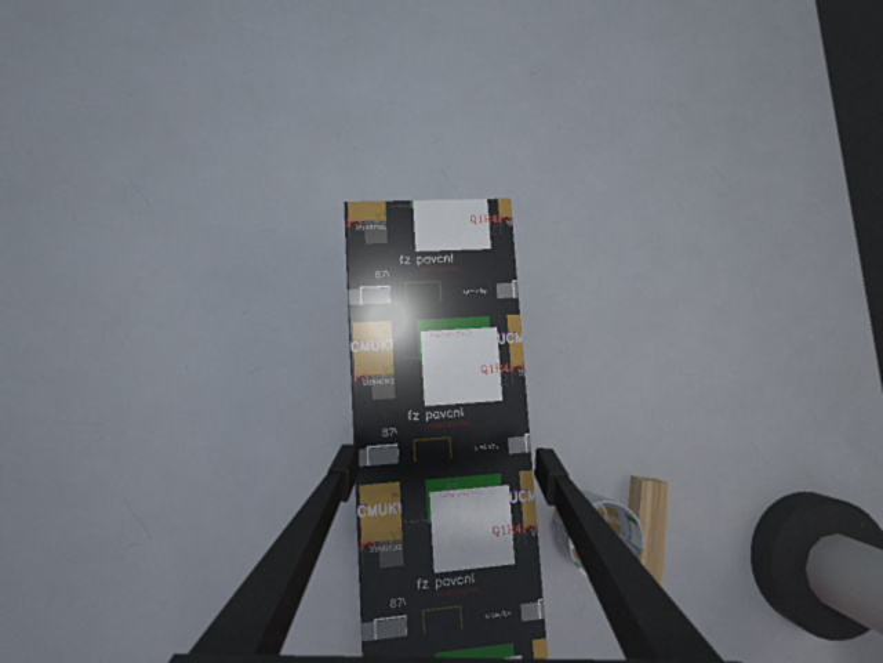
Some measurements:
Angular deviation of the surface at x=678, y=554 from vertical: 90°
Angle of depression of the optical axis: 82°
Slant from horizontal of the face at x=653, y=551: 0°
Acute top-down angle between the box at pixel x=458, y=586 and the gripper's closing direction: 85°
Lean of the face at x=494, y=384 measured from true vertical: 90°
